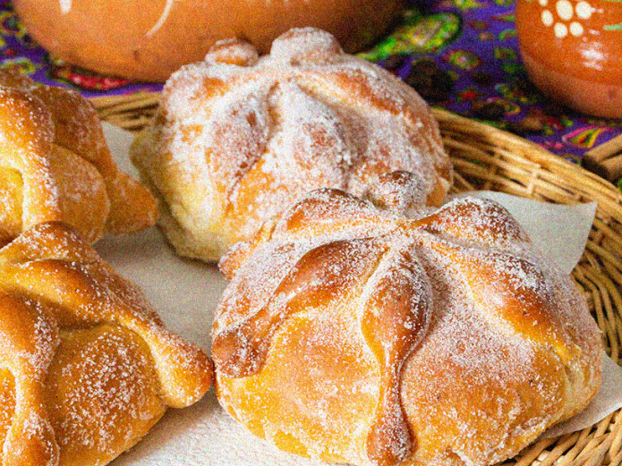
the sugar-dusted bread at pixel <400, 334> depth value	38.4 centimetres
